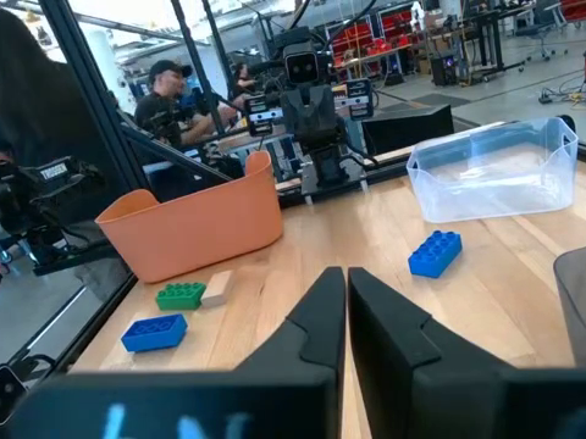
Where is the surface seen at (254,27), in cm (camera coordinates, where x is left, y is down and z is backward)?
(36.6, -184.9, -379.8)

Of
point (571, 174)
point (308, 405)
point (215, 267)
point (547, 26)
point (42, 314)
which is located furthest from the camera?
point (547, 26)

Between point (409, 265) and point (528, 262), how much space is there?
0.374 ft

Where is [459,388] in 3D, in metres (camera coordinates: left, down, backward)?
(-0.018, 0.019, -0.042)

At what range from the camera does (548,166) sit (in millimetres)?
431

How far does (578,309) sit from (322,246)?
335 mm

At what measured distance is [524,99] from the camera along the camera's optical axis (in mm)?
3987

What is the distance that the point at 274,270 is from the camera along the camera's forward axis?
52.9 centimetres

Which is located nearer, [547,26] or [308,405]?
[308,405]

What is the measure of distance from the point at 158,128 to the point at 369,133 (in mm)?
1413

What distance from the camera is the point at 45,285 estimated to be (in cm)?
328.5

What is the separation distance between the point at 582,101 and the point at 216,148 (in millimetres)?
3511

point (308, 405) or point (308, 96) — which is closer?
point (308, 405)

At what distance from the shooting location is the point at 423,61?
5205 millimetres

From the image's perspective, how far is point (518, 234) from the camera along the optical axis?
42.5cm

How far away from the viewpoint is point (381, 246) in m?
0.499

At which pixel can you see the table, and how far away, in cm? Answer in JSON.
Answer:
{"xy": [332, 250], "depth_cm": 53.0}

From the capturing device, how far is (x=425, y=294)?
15.06 inches
